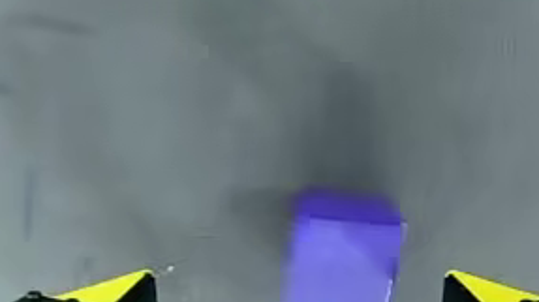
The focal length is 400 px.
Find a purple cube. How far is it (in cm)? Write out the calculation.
Pixel: (342, 256)
Opposite edges: (287, 249), (399, 264)
Apparent span = sqrt((399 - 287)^2 + (264 - 249)^2) = 113 px
Physical span: about 3.0 cm
Distance = focal length * physical span / apparent span = 400 * 3.0 / 113 = 10.6 cm
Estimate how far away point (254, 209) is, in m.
0.134
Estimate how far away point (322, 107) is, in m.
0.130
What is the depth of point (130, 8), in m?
0.128
